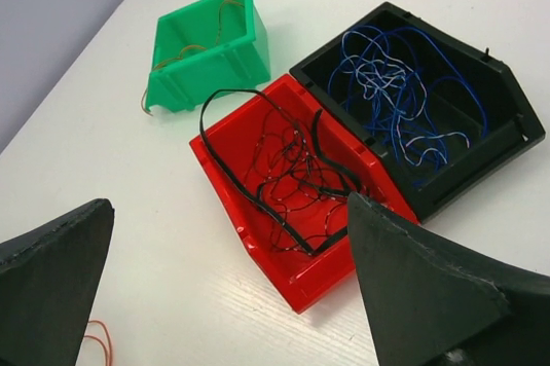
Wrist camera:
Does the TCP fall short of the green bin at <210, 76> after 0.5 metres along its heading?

No.

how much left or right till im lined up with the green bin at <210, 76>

Left: 0.03 metres.

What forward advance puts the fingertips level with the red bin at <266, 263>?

Approx. 0.05 metres.

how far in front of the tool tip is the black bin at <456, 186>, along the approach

Approx. 0.10 metres.

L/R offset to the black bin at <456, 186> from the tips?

Right: 0.17 metres.

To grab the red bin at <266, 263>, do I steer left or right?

Right.

